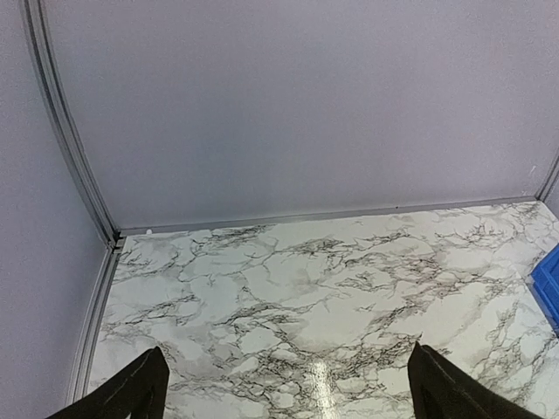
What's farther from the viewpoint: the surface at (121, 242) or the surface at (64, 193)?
the surface at (121, 242)
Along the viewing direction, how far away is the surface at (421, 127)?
51.2 cm
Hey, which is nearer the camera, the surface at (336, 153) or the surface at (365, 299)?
the surface at (365, 299)
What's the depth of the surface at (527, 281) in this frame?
44.9 cm
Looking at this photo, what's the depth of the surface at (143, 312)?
42.9 cm
